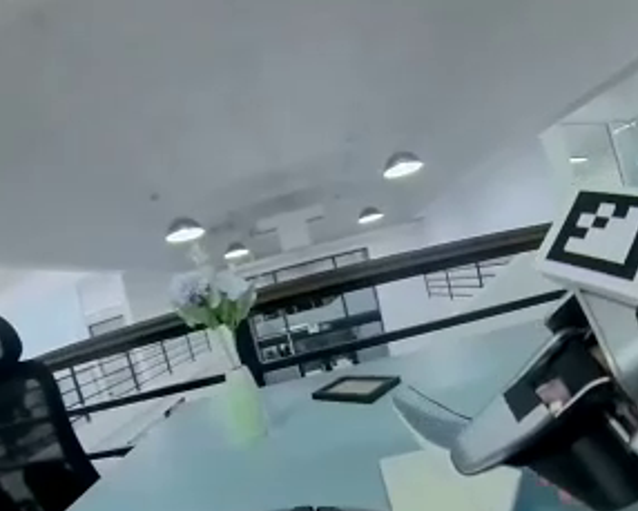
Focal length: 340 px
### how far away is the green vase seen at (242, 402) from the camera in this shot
0.49 m

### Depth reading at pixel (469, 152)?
4.91 m

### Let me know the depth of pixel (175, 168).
4.35 m

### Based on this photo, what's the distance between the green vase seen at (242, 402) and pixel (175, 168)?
4.47 m

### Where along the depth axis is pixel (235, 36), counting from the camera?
2.86 m

